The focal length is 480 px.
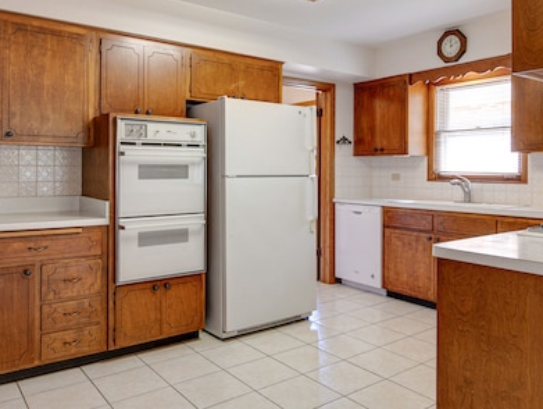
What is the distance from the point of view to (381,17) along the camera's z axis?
393 centimetres

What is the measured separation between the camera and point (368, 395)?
2660mm

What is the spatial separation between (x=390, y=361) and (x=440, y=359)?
4.06ft

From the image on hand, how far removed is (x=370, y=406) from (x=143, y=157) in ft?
6.54

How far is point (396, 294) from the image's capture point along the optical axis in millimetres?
4507

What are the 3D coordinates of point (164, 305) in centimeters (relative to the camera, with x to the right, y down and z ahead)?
(-72, 67, 335)

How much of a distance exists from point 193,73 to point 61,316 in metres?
1.93

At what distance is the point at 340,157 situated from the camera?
5.15 m

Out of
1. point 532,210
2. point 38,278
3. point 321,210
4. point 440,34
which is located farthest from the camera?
point 321,210

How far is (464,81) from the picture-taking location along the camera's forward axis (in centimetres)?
442

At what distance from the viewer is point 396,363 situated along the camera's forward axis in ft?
10.1

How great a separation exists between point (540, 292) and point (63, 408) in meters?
2.31

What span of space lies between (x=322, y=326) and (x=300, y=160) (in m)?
1.30

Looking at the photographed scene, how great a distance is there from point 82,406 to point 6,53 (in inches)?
83.5

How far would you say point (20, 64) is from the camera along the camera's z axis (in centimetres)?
301

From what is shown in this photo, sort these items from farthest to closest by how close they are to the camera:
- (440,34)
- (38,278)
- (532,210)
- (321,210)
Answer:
1. (321,210)
2. (440,34)
3. (532,210)
4. (38,278)

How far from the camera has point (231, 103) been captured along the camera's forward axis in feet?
11.2

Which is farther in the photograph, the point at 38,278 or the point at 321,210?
the point at 321,210

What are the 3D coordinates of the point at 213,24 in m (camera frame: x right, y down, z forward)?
(-0.47, -1.45, 3.76)

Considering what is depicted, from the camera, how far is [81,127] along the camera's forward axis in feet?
10.6

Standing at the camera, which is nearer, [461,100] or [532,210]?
[532,210]

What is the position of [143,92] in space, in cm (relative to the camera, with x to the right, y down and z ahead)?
(-93, -82, 344)

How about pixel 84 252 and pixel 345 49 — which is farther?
pixel 345 49
